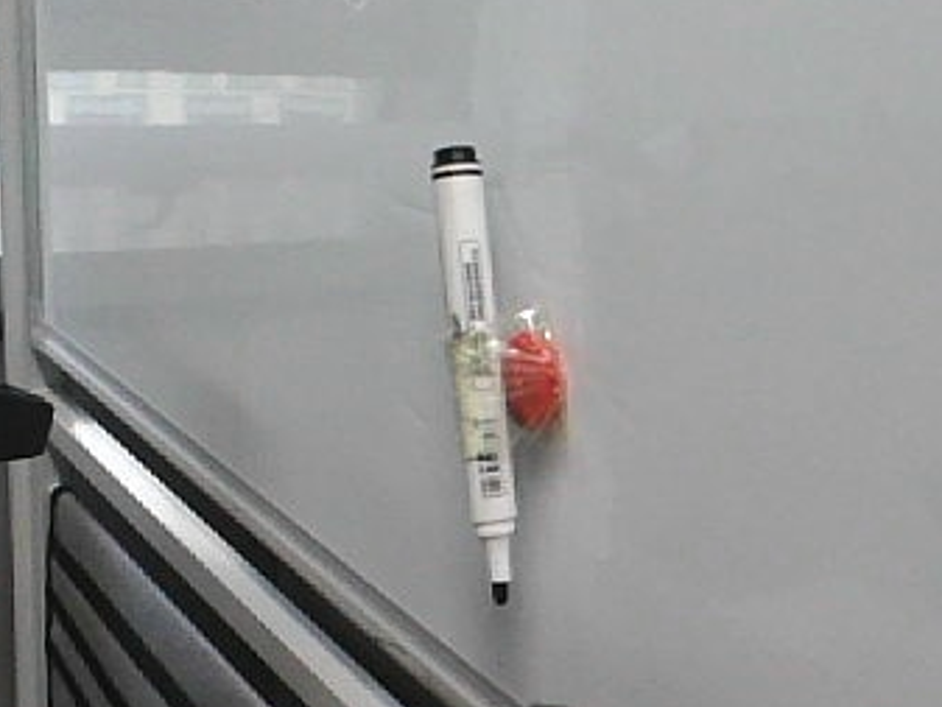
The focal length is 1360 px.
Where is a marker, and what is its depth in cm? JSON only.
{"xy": [476, 378], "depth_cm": 39.6}
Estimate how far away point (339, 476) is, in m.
0.526
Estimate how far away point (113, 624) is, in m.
0.777
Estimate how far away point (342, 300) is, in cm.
50.6
